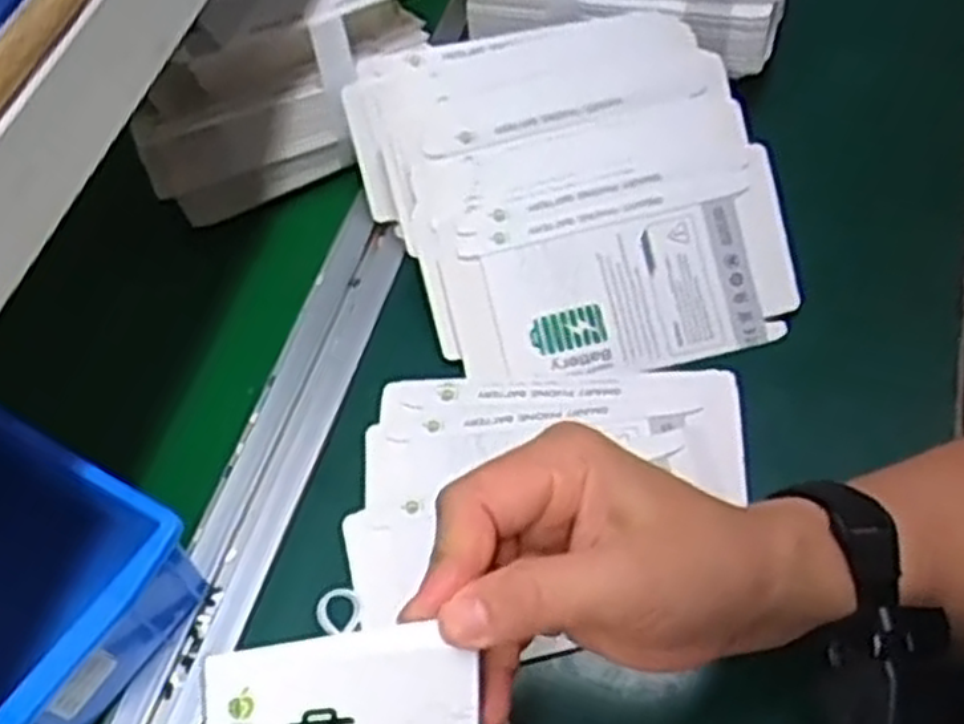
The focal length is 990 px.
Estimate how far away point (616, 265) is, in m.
0.503
